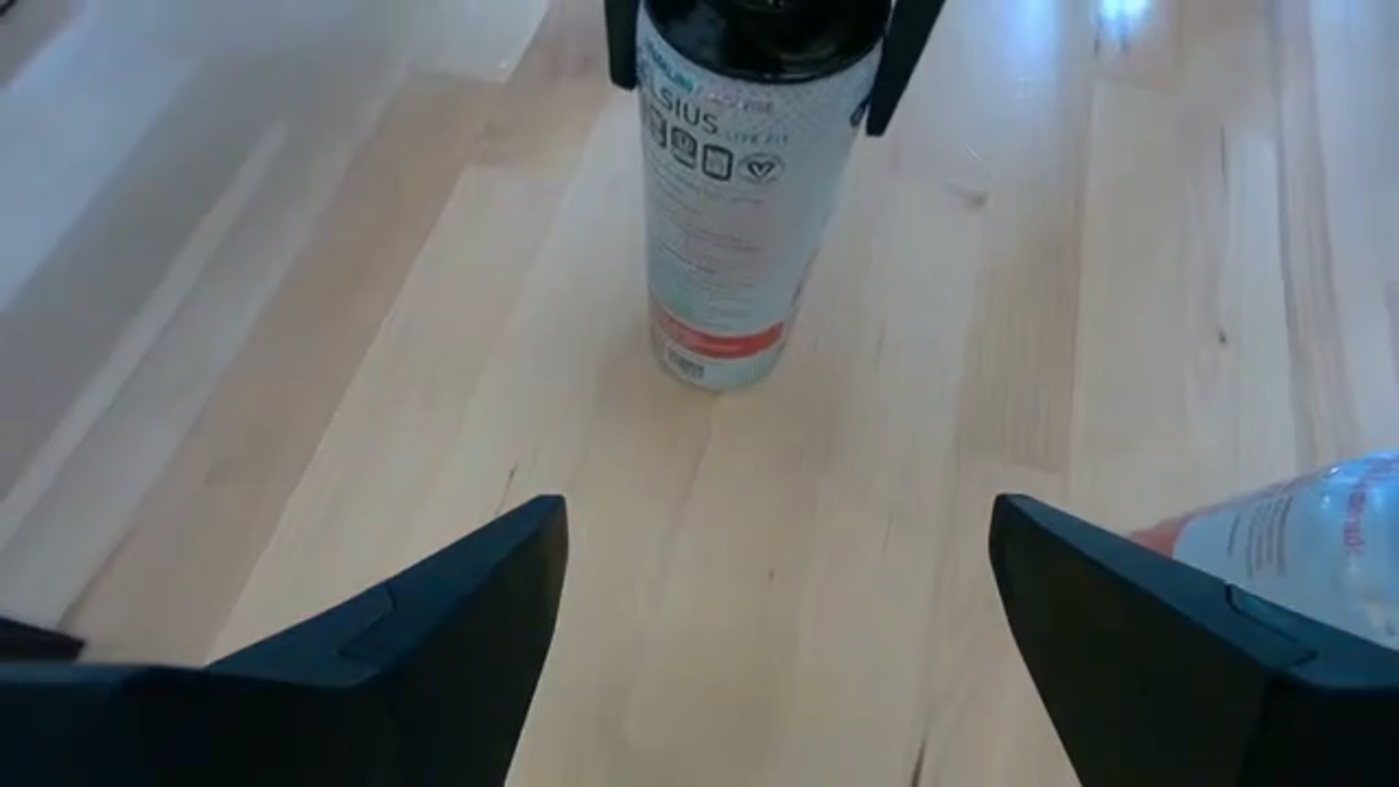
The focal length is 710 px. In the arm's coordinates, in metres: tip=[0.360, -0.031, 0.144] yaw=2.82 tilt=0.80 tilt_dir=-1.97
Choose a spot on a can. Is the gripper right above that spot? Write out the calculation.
Can: at (733, 219)
Where the gripper would land: (701, 643)
Error right in the picture ~ 0.000 m
Error up in the picture ~ 0.092 m
Picture right, in the arm's axes = (cos(yaw), sin(yaw)) = (cos(2.82), sin(2.82)) = (-0.949, 0.316)
Picture up, in the arm's axes = (-sin(yaw), cos(yaw)) = (-0.316, -0.949)
Move = error right * picture right + error up * picture up = 0.000 * (-0.949, 0.316) + 0.092 * (-0.316, -0.949) = (-0.029, -0.087) m
Goal = tip + move = (0.360, -0.031) + (-0.029, -0.087) = (0.331, -0.118) m
Length of the move = sqrt((-0.029)**2 + (-0.087)**2) = 0.092 m
Lined up (within 0.02 m)? 0.092 >= 0.02, so no
